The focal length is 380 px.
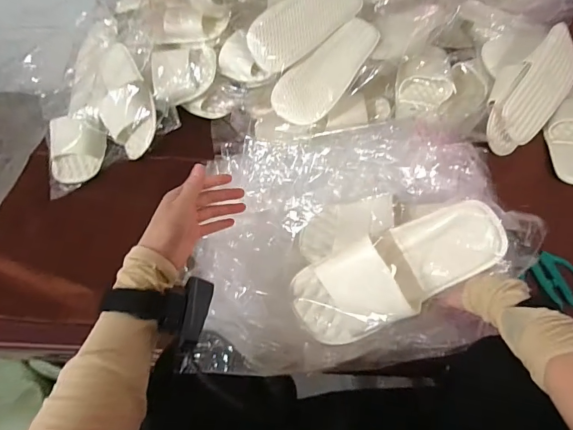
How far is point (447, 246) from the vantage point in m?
0.455

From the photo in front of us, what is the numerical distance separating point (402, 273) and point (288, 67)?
14.87 inches

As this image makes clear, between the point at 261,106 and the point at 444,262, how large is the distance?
1.545 feet

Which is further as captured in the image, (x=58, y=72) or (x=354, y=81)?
(x=58, y=72)

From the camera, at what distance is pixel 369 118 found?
692 mm

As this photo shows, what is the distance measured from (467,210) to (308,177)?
0.245m

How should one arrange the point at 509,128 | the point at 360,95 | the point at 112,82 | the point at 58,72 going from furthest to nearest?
the point at 58,72 → the point at 112,82 → the point at 360,95 → the point at 509,128

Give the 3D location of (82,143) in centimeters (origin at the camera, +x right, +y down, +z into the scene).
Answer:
(-36.3, -13.3, 72.0)

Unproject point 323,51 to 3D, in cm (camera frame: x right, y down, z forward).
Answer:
(6.6, -28.5, 63.6)

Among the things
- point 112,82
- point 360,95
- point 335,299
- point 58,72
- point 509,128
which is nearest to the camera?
point 335,299

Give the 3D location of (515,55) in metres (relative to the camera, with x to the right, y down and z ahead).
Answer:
(0.444, -0.308, 0.670)

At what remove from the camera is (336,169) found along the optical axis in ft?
1.956

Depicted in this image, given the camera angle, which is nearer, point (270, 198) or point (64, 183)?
point (270, 198)

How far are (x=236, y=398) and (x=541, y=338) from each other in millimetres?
317

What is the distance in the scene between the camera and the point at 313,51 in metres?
0.633

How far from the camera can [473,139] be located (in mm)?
630

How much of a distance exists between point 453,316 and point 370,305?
120mm

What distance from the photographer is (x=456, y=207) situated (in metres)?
0.445

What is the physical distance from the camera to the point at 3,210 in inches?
28.71

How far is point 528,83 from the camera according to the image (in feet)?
1.911

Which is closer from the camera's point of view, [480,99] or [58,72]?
[480,99]

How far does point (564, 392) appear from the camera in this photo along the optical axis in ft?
1.079

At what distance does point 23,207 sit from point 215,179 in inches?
16.73
